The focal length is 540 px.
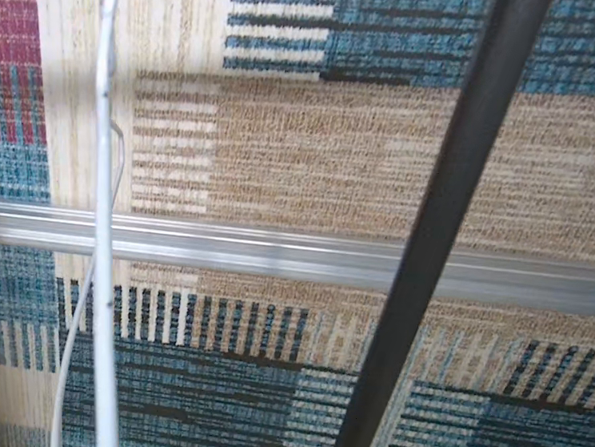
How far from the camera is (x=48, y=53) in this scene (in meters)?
0.402

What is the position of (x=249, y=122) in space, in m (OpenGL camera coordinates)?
(-0.040, 0.072, -0.448)

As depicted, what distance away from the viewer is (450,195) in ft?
0.778

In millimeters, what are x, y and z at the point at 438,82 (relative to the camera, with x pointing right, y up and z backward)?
(88, 89, -455)

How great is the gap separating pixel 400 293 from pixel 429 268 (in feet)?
0.050

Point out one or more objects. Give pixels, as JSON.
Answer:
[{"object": "bare white hanger", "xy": [107, 243]}]

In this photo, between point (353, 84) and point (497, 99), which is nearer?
point (497, 99)

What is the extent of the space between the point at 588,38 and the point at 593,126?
5.8 cm

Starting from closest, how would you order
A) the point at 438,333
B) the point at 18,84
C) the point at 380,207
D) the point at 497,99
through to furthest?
the point at 497,99, the point at 18,84, the point at 380,207, the point at 438,333

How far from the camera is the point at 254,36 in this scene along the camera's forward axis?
1.383 ft

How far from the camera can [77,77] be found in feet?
1.351

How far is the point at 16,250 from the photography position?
47.4 cm

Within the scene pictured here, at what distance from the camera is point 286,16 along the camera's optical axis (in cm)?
42.0

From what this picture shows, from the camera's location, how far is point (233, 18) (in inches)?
16.27

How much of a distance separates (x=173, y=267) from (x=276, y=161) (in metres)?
0.129

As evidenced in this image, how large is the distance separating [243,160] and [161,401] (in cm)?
27.1

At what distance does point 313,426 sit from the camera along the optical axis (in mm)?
596

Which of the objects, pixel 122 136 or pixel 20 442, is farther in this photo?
pixel 20 442
